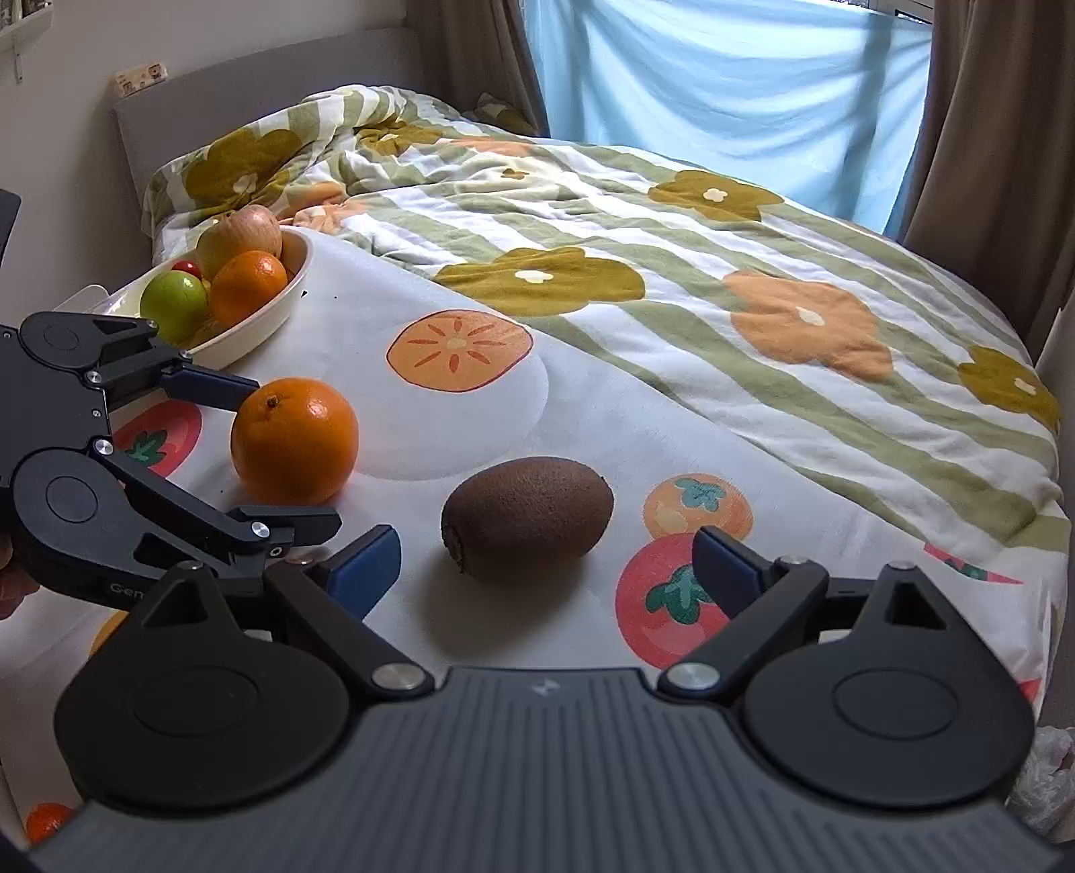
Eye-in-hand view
Question: For a viewer looking at a mirror reflection of this photo, which item sits on the right-hand side, the brown kiwi or the green apple?
Answer: The green apple

Question: If the brown kiwi and the green apple were towed in a line straight toward the camera, would the brown kiwi be in front?
Answer: Yes

Question: Taking horizontal pixel position as a number rising toward the right, does the green apple score higher than the brown kiwi?
Answer: No

Question: Consider two claims. First: the brown kiwi is farther from the lens than the green apple. Second: the green apple is farther from the lens than the brown kiwi. Which one is wrong, the second claim or the first claim?
Answer: The first claim

